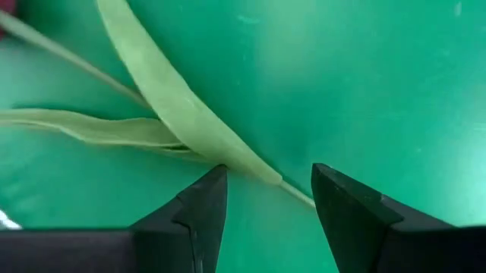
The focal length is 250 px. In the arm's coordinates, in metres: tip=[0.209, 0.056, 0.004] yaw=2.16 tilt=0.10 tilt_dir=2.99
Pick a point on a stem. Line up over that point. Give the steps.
Stem: pixel (298, 194)
Going straight down, the gripper lands at: (261, 168)
Offset right in the image ~ 0.021 m
Offset up in the image ~ -0.017 m
Image right, in the arm's axes = (cos(yaw), sin(yaw)) = (cos(2.16), sin(2.16)) = (-0.556, 0.831)
Image up, in the arm's axes = (-sin(yaw), cos(yaw)) = (-0.831, -0.556)
Move = offset right * image right + offset up * image up = 0.021 * (-0.556, 0.831) + (-0.017) * (-0.831, -0.556) = (0.002, 0.027) m
Target = tip + move = (0.209, 0.056) + (0.002, 0.027) = (0.211, 0.083) m
Distance to move = sqrt(0.002**2 + 0.027**2) = 0.027 m
Lined up before the move (within 0.02 m)? 0.027 >= 0.02, so no
